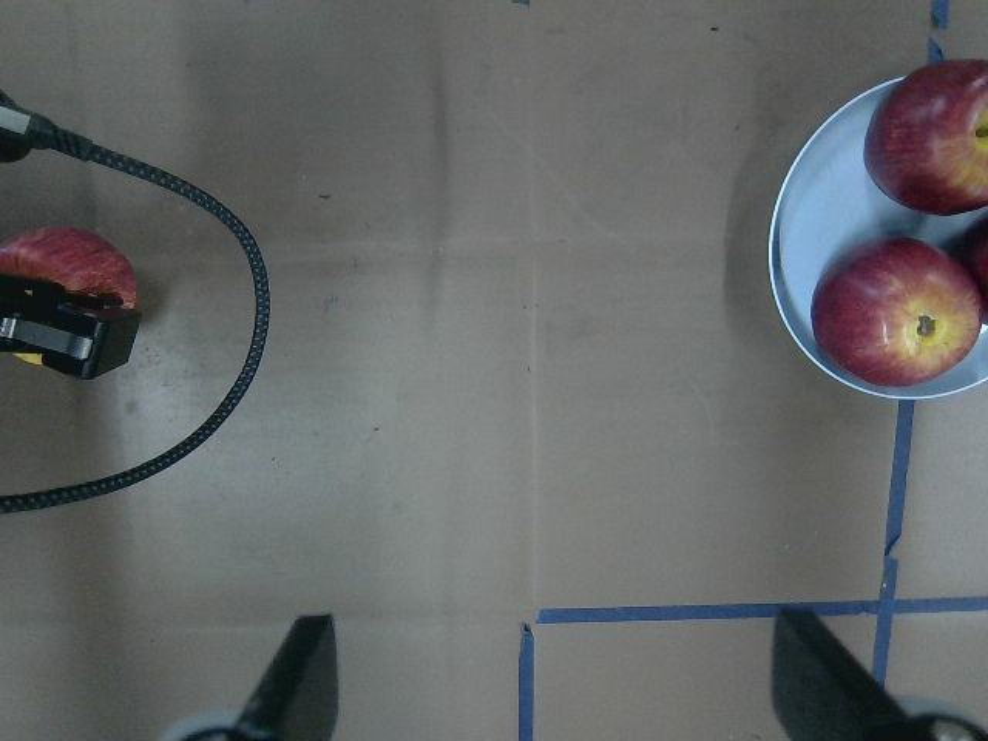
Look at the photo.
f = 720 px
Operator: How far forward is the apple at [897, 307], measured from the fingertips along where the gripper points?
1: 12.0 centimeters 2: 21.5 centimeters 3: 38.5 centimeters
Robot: 2: 21.5 centimeters
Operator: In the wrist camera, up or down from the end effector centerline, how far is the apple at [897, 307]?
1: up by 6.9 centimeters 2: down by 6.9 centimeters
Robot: 1: up by 6.9 centimeters
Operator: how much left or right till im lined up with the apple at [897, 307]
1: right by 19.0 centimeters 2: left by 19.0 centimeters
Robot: 1: right by 19.0 centimeters
